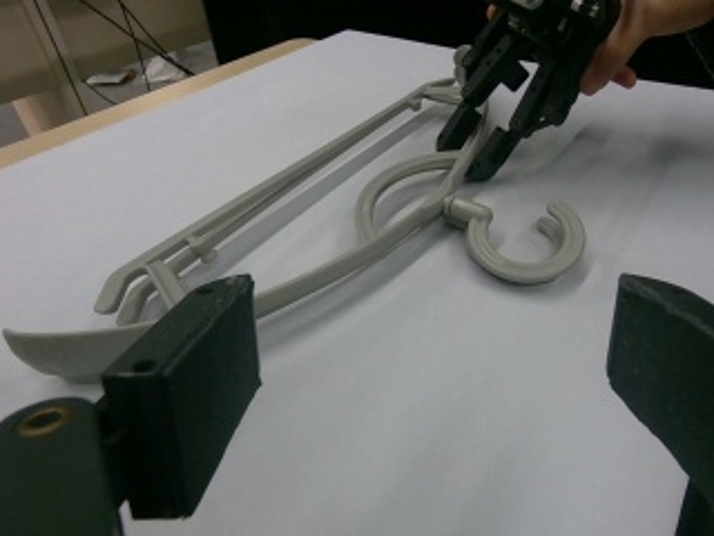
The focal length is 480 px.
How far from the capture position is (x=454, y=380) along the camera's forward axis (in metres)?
0.221

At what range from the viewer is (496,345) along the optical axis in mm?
235

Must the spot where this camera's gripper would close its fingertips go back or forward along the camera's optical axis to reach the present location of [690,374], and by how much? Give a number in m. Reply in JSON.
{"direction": "back", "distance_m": 0.038}

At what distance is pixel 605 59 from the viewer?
0.300 m

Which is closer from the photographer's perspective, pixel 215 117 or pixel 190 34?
pixel 215 117

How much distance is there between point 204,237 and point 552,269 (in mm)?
195

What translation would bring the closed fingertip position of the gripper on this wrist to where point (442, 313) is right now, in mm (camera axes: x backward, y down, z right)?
(-142, 18, 27)

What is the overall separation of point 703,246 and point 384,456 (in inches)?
9.37

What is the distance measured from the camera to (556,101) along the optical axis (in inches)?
11.77

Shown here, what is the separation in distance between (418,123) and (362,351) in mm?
259

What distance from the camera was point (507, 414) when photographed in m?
0.205

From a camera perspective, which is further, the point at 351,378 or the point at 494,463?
the point at 351,378

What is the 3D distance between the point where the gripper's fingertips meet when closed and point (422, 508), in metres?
0.107

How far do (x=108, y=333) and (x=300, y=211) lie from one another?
0.154m

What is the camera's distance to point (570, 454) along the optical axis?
19.0 centimetres

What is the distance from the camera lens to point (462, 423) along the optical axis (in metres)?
0.204

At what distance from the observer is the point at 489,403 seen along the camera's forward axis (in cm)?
21.1

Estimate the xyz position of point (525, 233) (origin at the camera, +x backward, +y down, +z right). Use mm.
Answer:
(-301, -22, 108)

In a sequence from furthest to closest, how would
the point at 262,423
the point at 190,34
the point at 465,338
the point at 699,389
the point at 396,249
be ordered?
the point at 190,34
the point at 396,249
the point at 465,338
the point at 262,423
the point at 699,389

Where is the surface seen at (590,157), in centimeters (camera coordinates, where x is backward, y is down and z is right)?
(-36.8, -8.7, 18.5)

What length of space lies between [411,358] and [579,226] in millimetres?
133

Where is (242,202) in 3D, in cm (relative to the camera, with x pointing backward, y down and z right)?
(-30.1, -4.0, -6.9)

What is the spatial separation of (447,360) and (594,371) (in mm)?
69

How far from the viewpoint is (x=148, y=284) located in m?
0.264

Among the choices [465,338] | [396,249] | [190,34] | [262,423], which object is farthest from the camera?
[190,34]

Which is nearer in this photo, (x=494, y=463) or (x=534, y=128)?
(x=494, y=463)

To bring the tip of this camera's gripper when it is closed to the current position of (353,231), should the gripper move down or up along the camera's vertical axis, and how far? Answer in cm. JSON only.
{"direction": "up", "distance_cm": 3.0}
